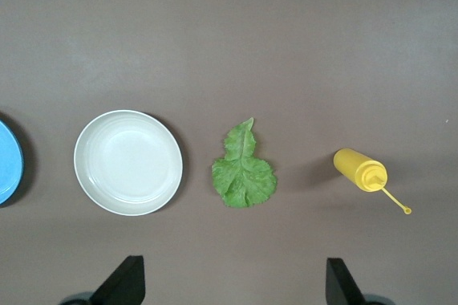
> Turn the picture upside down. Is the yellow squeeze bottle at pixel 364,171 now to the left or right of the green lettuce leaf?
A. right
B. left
B.
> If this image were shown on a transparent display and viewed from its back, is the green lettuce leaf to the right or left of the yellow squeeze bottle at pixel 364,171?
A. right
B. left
A.
